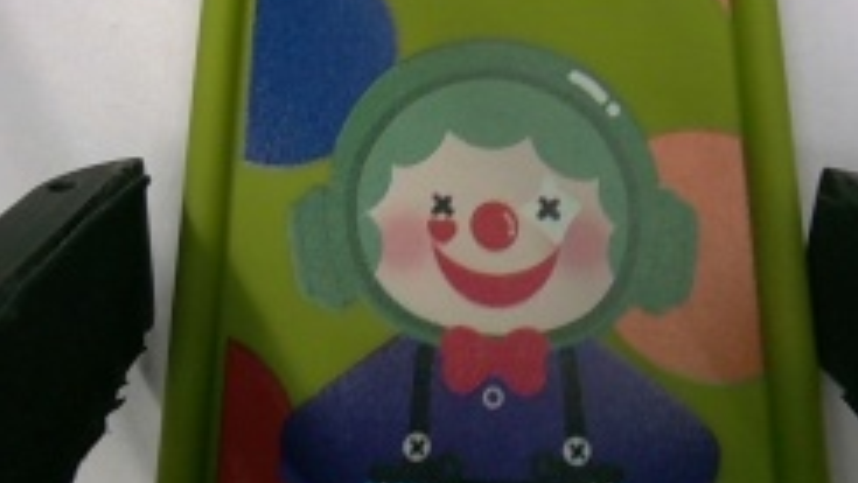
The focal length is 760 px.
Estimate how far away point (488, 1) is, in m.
0.091
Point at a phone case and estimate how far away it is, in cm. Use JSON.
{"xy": [495, 358], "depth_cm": 8.1}
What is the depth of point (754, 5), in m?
0.089
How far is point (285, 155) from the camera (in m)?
0.087
